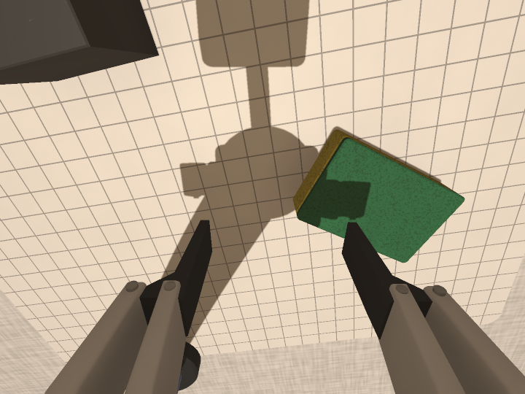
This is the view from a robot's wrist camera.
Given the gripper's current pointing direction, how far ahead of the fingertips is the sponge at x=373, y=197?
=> It's 4.3 cm.
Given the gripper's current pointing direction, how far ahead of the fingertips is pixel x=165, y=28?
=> It's 7.4 cm.
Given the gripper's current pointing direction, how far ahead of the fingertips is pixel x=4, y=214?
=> It's 7.1 cm.
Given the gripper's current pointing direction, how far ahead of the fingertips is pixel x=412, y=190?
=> It's 4.3 cm.
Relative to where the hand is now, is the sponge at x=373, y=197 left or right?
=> My answer: right.
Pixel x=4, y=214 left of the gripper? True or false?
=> true
